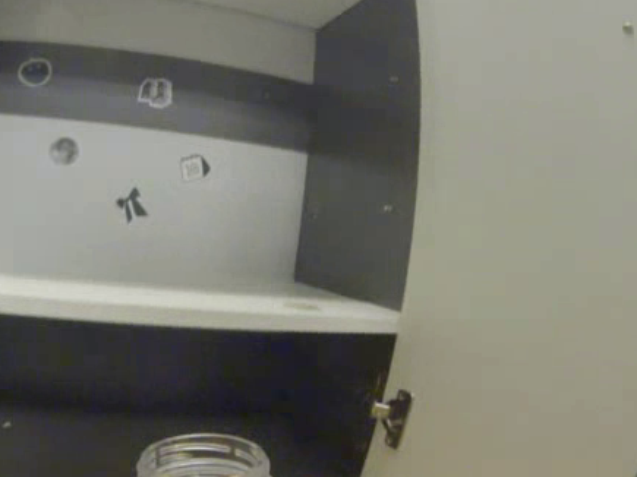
depth of the surface at 169,28 (meters) ... 0.49
sensor-to-surface at 16,24 distance (meters) ... 0.39
the surface at 35,16 distance from viewpoint (meters) ... 0.41
closest between the surface at 8,76 and the surface at 249,148 ... surface at 8,76
the surface at 95,133 z-depth (meters) ... 0.45
